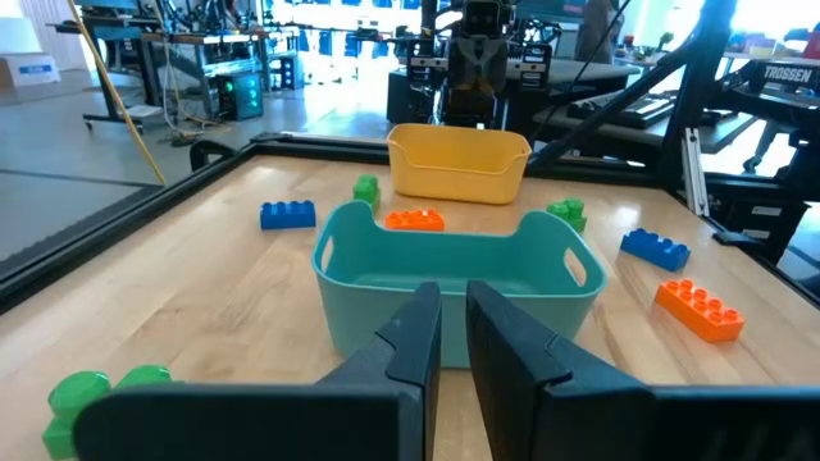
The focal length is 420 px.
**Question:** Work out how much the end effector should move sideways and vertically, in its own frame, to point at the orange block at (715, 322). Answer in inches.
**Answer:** right 9.5, down 5.2

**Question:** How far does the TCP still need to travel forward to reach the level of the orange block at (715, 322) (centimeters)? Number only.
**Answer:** 20.3

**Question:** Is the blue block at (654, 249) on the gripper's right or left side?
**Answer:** right

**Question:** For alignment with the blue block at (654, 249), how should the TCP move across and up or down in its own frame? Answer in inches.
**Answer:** right 10.2, down 4.7

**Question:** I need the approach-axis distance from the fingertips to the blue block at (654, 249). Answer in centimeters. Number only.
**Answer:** 33.6

